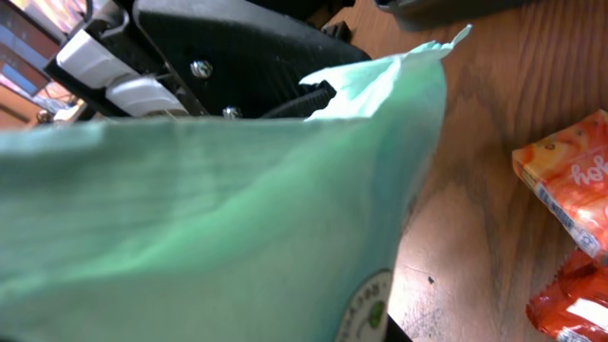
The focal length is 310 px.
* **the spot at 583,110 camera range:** 212 millimeters.
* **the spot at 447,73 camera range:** 302 millimeters.
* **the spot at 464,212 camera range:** 222 millimeters.
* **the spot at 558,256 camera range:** 177 millimeters.
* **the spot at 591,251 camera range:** 153 millimeters.
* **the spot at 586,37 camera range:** 239 millimeters.
